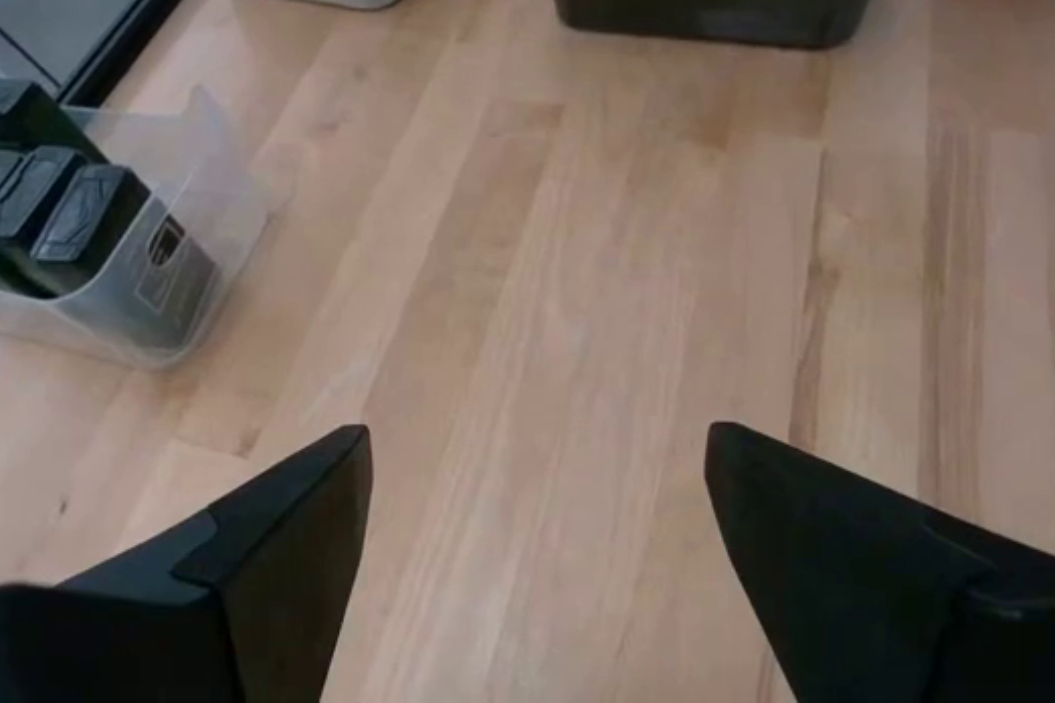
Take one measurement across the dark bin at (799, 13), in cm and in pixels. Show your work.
Actual size ≈ 16.5 cm
Edges: (558, 12), (861, 12)
Apparent size = 861 - 558 = 303 px
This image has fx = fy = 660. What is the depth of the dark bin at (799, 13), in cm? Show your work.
Distance = focal length · actual size / apparent size = 660 · 16.5 / 303 = 35.9 cm
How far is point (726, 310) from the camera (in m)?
0.303
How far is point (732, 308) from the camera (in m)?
0.303
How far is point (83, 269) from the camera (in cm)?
28.7
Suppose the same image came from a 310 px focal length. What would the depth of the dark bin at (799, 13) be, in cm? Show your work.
Distance = focal length · actual size / apparent size = 310 · 16.5 / 303 = 16.9 cm
